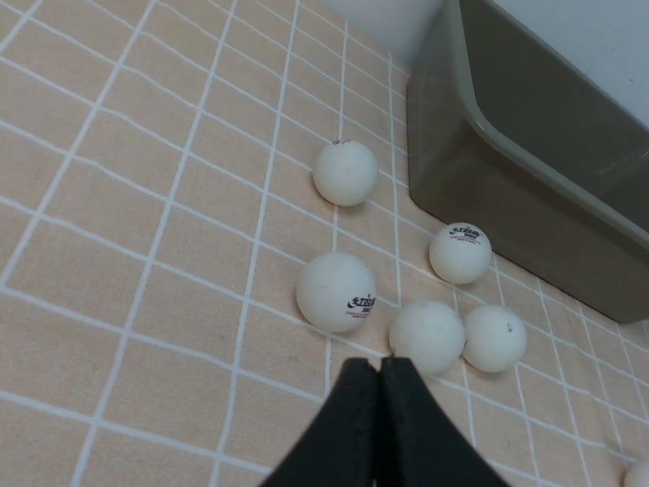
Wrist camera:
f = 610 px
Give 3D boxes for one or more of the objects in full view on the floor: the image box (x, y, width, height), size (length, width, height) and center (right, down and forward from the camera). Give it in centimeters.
white ping pong ball: [296, 252, 81, 80]; [3.7, 2.5, 3.8]; [0.1, 2.8, 29.7] cm

